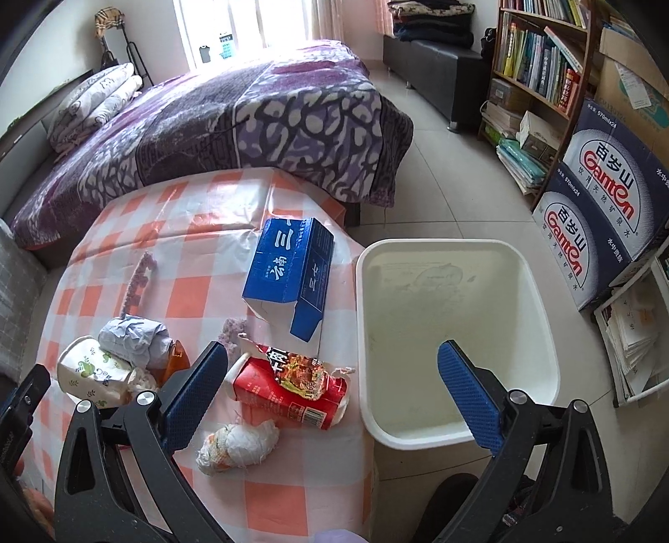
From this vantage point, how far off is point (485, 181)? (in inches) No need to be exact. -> 30in
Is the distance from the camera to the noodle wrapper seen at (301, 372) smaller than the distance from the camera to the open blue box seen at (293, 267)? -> yes
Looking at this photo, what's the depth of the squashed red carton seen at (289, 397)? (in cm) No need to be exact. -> 17cm
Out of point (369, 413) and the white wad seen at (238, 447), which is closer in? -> the white wad seen at (238, 447)
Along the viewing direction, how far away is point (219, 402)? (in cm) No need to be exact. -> 20cm
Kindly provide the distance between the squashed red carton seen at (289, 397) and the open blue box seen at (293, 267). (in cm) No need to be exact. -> 12cm
